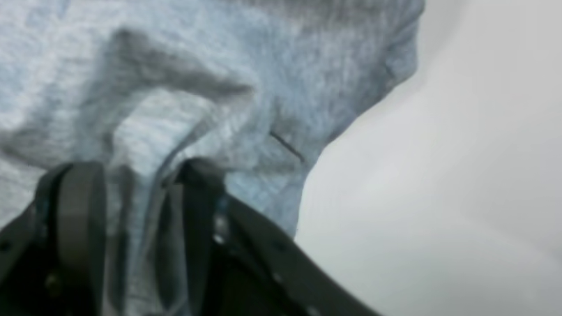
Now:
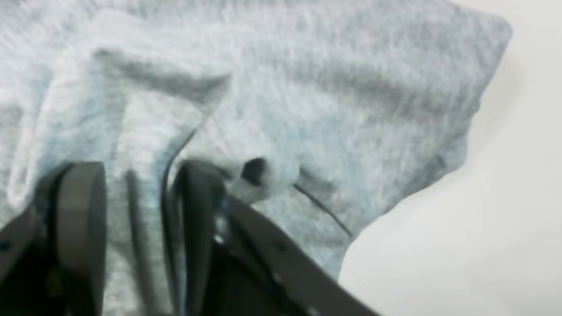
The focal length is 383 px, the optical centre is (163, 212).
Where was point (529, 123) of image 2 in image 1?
[490, 30]
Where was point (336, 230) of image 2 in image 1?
[284, 153]
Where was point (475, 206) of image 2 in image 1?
[442, 123]
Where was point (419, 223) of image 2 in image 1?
[383, 147]
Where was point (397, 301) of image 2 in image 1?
[369, 232]
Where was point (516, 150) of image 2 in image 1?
[479, 59]
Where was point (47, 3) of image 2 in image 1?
out of view
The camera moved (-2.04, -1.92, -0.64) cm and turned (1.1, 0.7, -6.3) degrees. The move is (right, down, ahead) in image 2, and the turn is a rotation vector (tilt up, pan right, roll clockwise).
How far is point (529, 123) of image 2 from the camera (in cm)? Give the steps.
Match in image 1: (490, 30)
Lens distortion: small
With the camera's turn undone = (490, 30) rotated by (-1.1, -0.7, 6.3) degrees = (497, 77)
Shift in y = 77 − 123 = -46 px
Pixels from centre = 77 − 212 = -135 px
Depth = (focal length × move down − pixels from centre × move ahead) / shift = (383 × (-1.92) − (-135) × (-0.64)) / (-46) = (-735.36 − 86.4) / (-46) = -821.76 / (-46) = 17.9 cm
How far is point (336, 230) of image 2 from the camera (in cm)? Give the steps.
Match in image 1: (284, 153)
Lens distortion: small
With the camera's turn undone = (284, 153) rotated by (-1.1, -0.7, 6.3) degrees = (284, 174)
Shift in y = 174 − 230 = -56 px
Pixels from centre = 174 − 212 = -38 px
Depth = (focal length × move down − pixels from centre × move ahead) / shift = (383 × (-1.92) − (-38) × (-0.64)) / (-56) = (-735.36 − 24.32) / (-56) = -759.68 / (-56) = 13.6 cm
